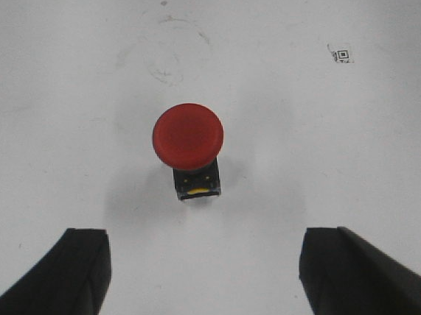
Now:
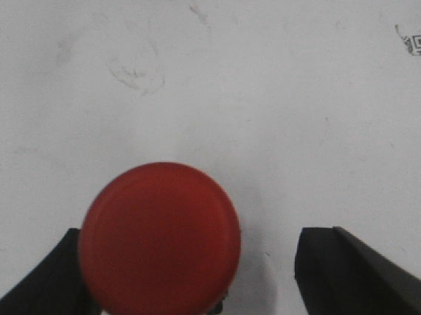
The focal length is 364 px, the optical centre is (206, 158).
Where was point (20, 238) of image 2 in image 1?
[97, 167]
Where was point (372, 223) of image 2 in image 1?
[308, 160]
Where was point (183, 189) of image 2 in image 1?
[197, 112]
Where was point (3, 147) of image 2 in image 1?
[85, 116]
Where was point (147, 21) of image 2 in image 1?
[172, 42]
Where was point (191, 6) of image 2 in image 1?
[199, 33]
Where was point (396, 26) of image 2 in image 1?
[327, 45]
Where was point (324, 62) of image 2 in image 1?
[281, 67]
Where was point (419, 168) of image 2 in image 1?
[338, 129]
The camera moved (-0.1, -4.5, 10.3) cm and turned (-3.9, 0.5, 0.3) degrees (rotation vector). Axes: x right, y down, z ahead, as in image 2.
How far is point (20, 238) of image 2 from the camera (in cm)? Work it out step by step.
Match in image 1: (97, 167)
Lens distortion: small
Without the rotation = (97, 167) rotated by (3.9, -0.5, -0.3) degrees = (93, 143)
Disparity in y = 143 - 238 = -95 px
Pixels from centre = 143 - 158 = -15 px
Depth = (focal length · move down - pixels from centre · move ahead) / disparity = (364 · (-4.5) - (-15) · 10.3) / (-95) = (-1638 - (-154.5)) / (-95) = -1483.5 / (-95) = 15.6 cm
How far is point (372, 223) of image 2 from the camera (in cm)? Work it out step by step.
Match in image 1: (308, 160)
Lens distortion: small
Without the rotation = (308, 160) rotated by (3.9, -0.5, -0.3) degrees = (305, 135)
Disparity in y = 135 - 223 = -88 px
Pixels from centre = 135 - 158 = -23 px
Depth = (focal length · move down - pixels from centre · move ahead) / disparity = (364 · (-4.5) - (-23) · 10.3) / (-88) = (-1638 - (-236.9)) / (-88) = -1401.1 / (-88) = 15.9 cm
